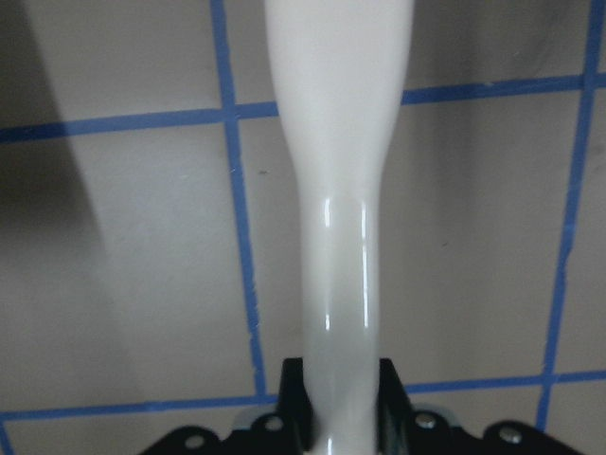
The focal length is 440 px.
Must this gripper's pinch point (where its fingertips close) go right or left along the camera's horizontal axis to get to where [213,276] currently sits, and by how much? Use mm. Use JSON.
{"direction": "left", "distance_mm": 85}

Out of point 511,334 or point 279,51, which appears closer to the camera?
point 279,51

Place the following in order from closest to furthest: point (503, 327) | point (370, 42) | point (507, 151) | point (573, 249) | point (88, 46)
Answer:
1. point (370, 42)
2. point (88, 46)
3. point (507, 151)
4. point (573, 249)
5. point (503, 327)

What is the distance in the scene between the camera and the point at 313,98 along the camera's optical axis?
0.116 m

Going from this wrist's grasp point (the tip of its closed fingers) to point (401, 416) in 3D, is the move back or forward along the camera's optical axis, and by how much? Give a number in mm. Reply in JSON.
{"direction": "back", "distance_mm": 41}

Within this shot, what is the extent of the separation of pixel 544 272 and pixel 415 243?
0.107 metres

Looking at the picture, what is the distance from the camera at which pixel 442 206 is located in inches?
12.74

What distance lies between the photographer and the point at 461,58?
0.952ft

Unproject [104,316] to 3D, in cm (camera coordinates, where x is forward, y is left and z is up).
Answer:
(35.3, 16.5, -7.4)

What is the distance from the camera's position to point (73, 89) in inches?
11.62

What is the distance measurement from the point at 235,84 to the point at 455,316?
0.245 meters

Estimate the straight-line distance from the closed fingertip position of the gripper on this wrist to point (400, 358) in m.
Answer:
0.224

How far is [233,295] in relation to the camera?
0.347 meters

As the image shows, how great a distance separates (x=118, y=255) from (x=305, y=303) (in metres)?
0.254

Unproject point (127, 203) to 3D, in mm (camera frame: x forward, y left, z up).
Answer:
(322, 133, 16)

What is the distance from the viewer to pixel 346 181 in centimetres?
11.9

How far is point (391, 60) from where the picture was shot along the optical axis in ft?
0.385

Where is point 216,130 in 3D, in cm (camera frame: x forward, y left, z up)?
(30.5, 6.4, 6.6)

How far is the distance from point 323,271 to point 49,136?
0.272m

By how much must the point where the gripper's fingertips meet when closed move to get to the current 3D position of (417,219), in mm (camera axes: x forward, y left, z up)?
(167, -70, 64)

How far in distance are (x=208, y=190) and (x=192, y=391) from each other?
0.181 m

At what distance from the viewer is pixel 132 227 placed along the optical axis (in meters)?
0.328

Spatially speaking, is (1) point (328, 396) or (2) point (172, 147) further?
(2) point (172, 147)

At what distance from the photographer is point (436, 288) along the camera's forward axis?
1.134ft

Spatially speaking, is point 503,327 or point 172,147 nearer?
point 172,147

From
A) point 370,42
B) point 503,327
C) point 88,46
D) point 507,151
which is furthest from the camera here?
point 503,327

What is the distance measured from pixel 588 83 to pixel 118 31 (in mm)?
315
